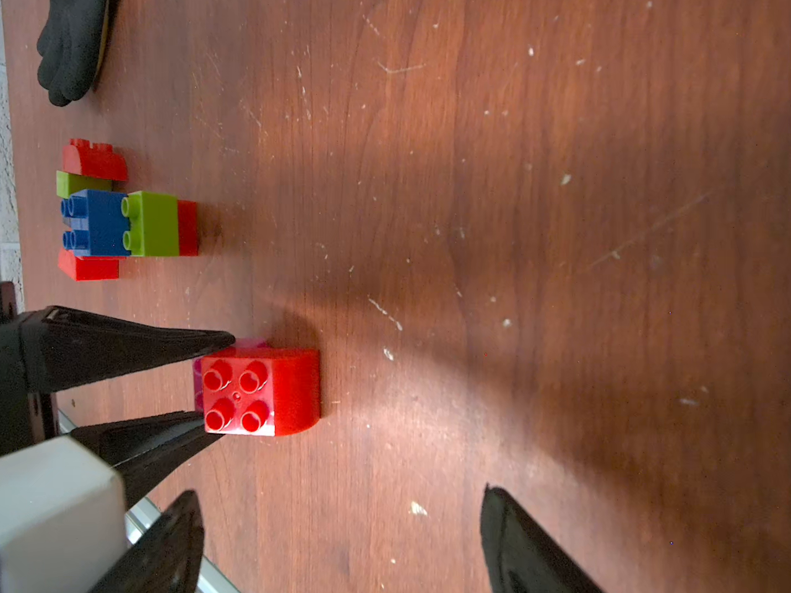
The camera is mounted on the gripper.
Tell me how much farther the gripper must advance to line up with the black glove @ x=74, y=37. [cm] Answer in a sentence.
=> The along-axis distance from the fingertips to the black glove @ x=74, y=37 works out to 26.6 centimeters.
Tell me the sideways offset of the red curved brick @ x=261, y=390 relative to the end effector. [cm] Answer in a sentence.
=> The sideways correction needed to align the end effector with the red curved brick @ x=261, y=390 is 3.6 centimeters left.
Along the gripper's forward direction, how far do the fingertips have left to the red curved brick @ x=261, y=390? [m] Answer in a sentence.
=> Projected onto the approach axis, the distance from the fingertips to the red curved brick @ x=261, y=390 comes to 0.060 meters.
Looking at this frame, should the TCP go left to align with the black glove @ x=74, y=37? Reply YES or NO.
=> YES
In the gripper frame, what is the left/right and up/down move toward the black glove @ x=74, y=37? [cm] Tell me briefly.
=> Shift 20.5 centimeters left and 12.7 centimeters up.
